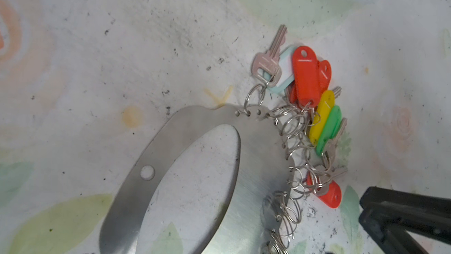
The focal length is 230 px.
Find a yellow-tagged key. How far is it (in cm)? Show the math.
Location: (327, 102)
Edges: (312, 143), (331, 90)
Size in the image = √((331 - 312)² + (143 - 90)²) = 56 px
True size ≈ 4.8 cm
Depth = focal length × true size / size in the image = 230 × 4.8 / 56 = 19.7 cm
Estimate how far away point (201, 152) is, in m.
0.161
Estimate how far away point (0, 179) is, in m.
0.115
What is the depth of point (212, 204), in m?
0.165
